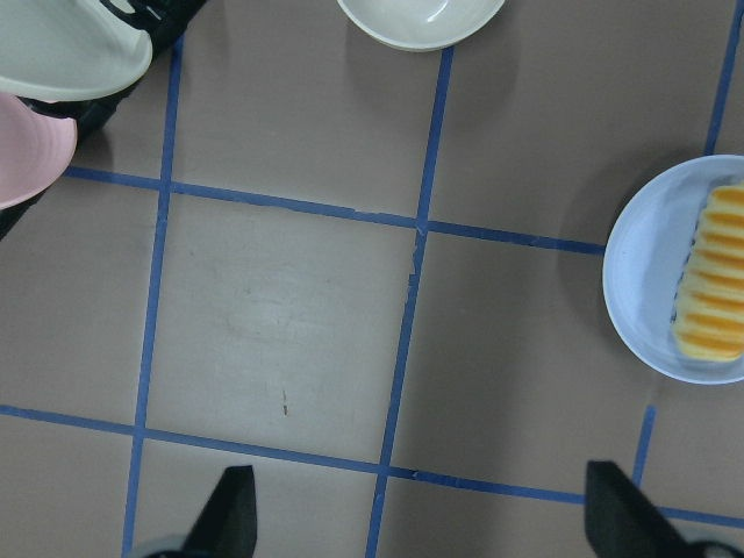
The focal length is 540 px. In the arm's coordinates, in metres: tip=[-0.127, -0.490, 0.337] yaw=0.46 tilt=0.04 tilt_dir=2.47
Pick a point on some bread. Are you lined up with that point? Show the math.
Bread: at (715, 273)
Where the gripper would land: (398, 315)
Offset right in the image ≈ 0.270 m
Offset up in the image ≈ 0.036 m
Image right, in the arm's axes = (cos(yaw), sin(yaw)) = (cos(0.46), sin(0.46)) = (0.896, 0.444)
Image up, in the arm's axes = (-sin(yaw), cos(yaw)) = (-0.444, 0.896)
Move = offset right × image right + offset up × image up = 0.270 × (0.896, 0.444) + 0.036 × (-0.444, 0.896) = (0.226, 0.152) m
Target = tip + move = (-0.127, -0.490) + (0.226, 0.152) = (0.099, -0.338) m
Length of the move = √(0.226² + 0.152²) = 0.272 m
Lined up (within 0.02 m)? 0.272 ≥ 0.02, so no
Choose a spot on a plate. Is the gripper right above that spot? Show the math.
Plate: at (645, 267)
Where the gripper would land: (398, 315)
Offset right in the image ≈ 0.226 m
Offset up in the image ≈ 0.040 m
Image right, in the arm's axes = (cos(yaw), sin(yaw)) = (cos(0.46), sin(0.46)) = (0.896, 0.444)
Image up, in the arm's axes = (-sin(yaw), cos(yaw)) = (-0.444, 0.896)
Move = offset right × image right + offset up × image up = 0.226 × (0.896, 0.444) + 0.040 × (-0.444, 0.896) = (0.185, 0.136) m
Target = tip + move = (-0.127, -0.490) + (0.185, 0.136) = (0.058, -0.354) m
Length of the move = √(0.185² + 0.136²) = 0.230 m
Lined up (within 0.02 m)? 0.230 ≥ 0.02, so no
